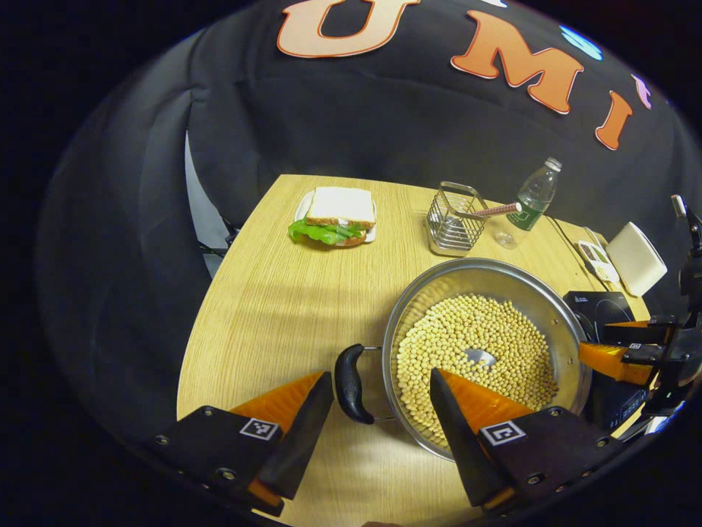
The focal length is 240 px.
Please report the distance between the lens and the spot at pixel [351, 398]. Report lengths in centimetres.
14.6 cm.
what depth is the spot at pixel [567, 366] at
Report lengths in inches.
6.9 in.
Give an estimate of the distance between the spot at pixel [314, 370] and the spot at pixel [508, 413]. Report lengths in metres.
0.196 m.
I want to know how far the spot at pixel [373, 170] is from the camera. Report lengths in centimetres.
54.3 cm.
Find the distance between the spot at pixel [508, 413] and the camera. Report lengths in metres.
0.067 m.
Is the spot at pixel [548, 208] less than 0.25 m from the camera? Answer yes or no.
No.
